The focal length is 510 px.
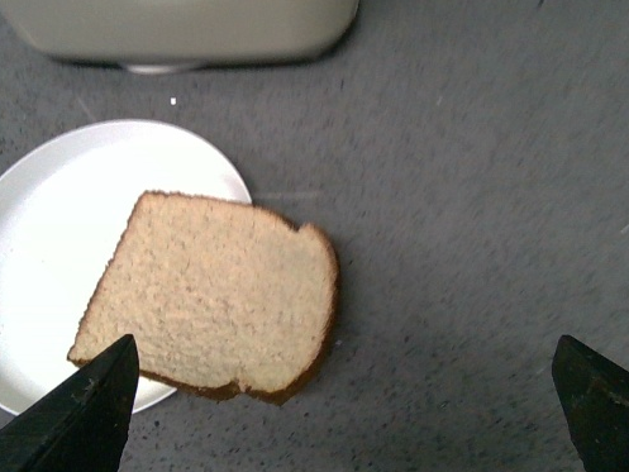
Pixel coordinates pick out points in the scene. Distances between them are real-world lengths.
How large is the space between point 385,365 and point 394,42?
8.95 inches

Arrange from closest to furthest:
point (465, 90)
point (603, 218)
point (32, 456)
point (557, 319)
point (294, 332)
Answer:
point (32, 456), point (294, 332), point (557, 319), point (603, 218), point (465, 90)

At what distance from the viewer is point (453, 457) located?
9.78 inches

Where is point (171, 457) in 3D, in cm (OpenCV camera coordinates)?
(-7.4, 11.5, 25.7)

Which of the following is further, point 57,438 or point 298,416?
point 298,416

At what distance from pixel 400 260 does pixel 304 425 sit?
4.15 inches

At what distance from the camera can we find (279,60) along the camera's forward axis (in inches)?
13.55

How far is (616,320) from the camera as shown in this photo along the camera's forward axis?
10.63 inches

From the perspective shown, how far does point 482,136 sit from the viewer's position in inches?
12.74

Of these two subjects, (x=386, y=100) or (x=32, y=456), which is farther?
(x=386, y=100)

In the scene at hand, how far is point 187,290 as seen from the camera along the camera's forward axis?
264 millimetres

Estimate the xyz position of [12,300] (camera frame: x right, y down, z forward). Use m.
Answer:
(-0.182, 0.039, 0.294)

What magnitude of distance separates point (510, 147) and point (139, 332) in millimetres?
245

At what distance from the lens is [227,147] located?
0.333 m

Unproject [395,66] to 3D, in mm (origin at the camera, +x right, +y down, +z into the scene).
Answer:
(56, -118, 352)

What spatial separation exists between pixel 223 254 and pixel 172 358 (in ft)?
0.194

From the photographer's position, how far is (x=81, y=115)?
35.4 cm

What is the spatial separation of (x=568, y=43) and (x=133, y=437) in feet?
1.221

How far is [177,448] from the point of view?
0.258m

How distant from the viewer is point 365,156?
323mm

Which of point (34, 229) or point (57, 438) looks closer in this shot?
point (57, 438)

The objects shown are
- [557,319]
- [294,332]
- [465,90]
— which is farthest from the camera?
[465,90]

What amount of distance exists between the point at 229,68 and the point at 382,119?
0.118 metres
